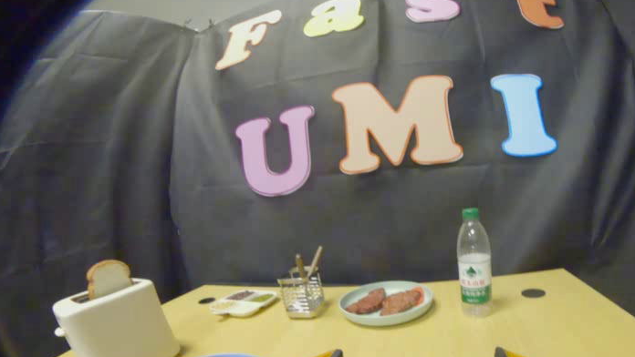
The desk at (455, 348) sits 339 mm from the camera.
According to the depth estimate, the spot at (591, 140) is 601 mm from the camera.
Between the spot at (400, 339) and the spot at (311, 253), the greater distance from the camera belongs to the spot at (311, 253).
